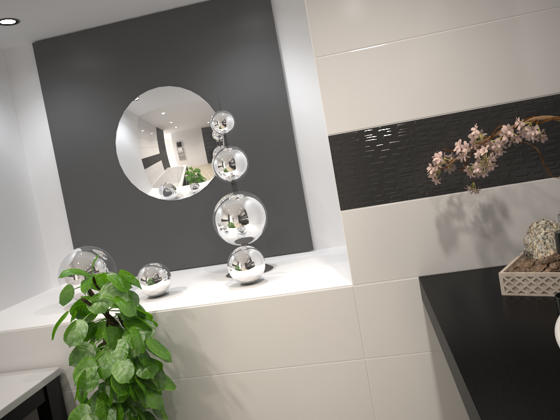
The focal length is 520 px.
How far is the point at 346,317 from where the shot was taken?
1954 mm

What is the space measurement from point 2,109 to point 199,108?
3.64ft

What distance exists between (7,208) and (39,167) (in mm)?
322

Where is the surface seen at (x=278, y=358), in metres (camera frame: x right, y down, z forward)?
(-0.01, 0.57, 2.01)

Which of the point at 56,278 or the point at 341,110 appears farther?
the point at 56,278

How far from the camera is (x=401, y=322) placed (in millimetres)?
1923

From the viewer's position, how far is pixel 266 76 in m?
2.71

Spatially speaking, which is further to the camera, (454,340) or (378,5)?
(378,5)

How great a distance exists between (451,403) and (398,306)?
41cm

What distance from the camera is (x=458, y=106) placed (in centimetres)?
181

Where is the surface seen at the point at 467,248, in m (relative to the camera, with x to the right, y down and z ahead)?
(0.67, 0.14, 1.86)

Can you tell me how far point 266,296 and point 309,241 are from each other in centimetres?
82

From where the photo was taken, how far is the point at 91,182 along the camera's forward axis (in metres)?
2.93

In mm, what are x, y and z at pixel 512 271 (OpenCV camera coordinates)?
(680, 181, 1535)

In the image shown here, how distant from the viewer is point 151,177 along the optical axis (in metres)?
2.84

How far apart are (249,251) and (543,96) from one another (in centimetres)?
125

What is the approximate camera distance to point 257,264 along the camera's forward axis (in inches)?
86.3

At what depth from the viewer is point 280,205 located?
9.12 ft

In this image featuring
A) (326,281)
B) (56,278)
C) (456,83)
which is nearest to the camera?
(456,83)

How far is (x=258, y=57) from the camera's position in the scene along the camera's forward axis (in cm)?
271

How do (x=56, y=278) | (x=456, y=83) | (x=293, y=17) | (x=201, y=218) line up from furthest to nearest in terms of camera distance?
(x=56, y=278), (x=201, y=218), (x=293, y=17), (x=456, y=83)

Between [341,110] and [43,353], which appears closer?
[341,110]

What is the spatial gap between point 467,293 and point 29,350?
1743 millimetres
